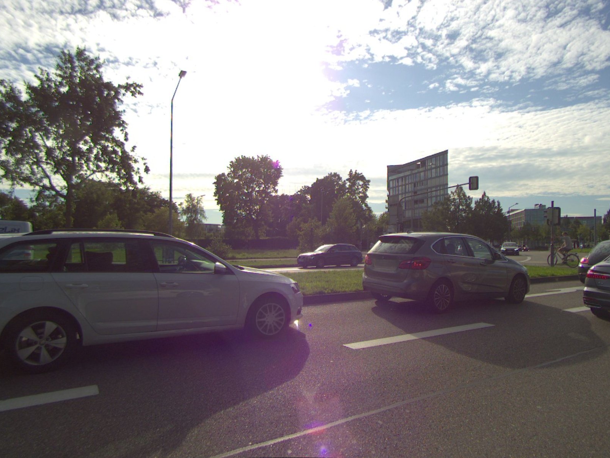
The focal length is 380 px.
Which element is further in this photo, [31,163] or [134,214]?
[134,214]

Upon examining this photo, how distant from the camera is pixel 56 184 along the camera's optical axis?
20.6 metres

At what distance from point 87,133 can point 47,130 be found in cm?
378

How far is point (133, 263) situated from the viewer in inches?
175

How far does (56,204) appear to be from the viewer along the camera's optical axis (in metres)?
20.7

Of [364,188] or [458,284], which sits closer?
[458,284]

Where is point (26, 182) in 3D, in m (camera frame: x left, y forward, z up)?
(14.91, 19.70, 2.41)

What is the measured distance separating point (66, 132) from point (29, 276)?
17.8 m

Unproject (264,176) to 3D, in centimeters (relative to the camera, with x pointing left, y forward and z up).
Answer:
(842, 7756, 1035)

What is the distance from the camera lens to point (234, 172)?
7751cm

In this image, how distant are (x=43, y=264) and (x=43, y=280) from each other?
0.17 meters

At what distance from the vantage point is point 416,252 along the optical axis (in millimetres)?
7204

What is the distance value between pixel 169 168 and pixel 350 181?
2189 inches

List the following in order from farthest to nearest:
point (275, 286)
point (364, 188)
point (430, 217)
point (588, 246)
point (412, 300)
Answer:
point (364, 188)
point (430, 217)
point (412, 300)
point (588, 246)
point (275, 286)

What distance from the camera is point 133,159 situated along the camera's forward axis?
20.1m

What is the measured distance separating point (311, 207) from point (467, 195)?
1301 inches

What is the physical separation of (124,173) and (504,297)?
1860cm

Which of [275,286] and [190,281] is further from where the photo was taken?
[275,286]

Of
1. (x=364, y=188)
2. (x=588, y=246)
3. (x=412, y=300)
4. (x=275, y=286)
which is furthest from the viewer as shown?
(x=364, y=188)

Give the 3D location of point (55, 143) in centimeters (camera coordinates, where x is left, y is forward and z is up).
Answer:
(1353, 2003, 448)

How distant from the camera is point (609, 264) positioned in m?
6.66

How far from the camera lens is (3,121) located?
18.1 meters

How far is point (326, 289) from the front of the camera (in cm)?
876
